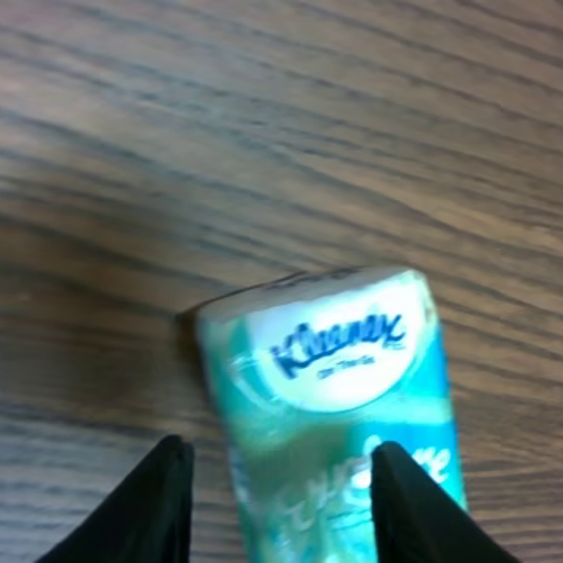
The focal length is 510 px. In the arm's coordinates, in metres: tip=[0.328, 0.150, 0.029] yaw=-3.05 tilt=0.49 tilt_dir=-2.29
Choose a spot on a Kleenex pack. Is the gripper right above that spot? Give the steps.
Kleenex pack: pixel (322, 343)
Going straight down, the gripper lands at: (284, 453)
Gap right in the image ≈ 0.008 m
Gap up in the image ≈ 0.021 m
Image right, in the arm's axes = (cos(yaw), sin(yaw)) = (cos(-3.05), sin(-3.05)) = (-0.996, -0.091)
Image up, in the arm's axes = (-sin(yaw), cos(yaw)) = (0.091, -0.996)
Move = gap right × image right + gap up × image up = 0.008 × (-0.996, -0.091) + 0.021 × (0.091, -0.996) = (-0.006, -0.022) m
Target = tip + move = (0.328, 0.150) + (-0.006, -0.022) = (0.322, 0.128) m
Length of the move = √((-0.006)² + (-0.022)²) = 0.023 m
Lined up (within 0.02 m)? 0.023 ≥ 0.02, so no
